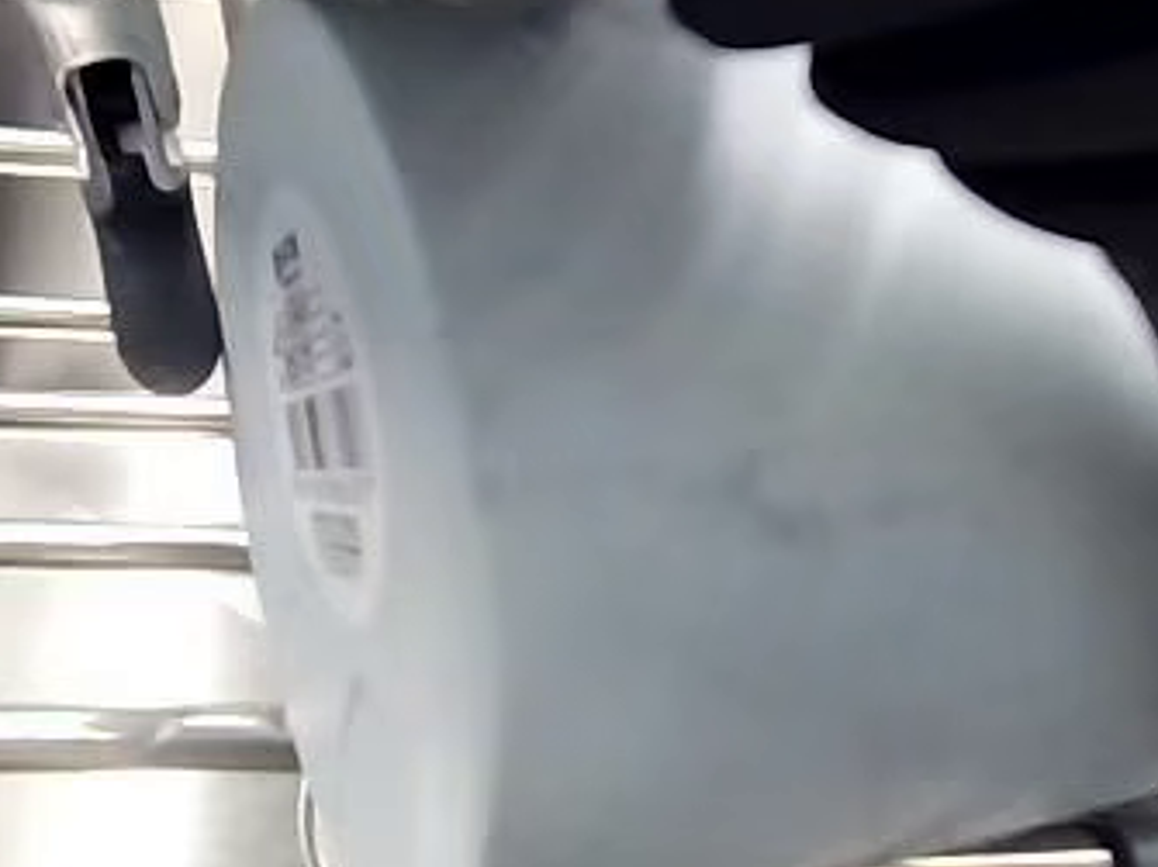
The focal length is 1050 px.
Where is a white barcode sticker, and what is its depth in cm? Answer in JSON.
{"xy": [323, 385], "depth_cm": 10.0}
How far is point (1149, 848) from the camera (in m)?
0.12
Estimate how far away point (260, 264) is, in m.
0.11
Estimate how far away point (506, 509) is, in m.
0.08
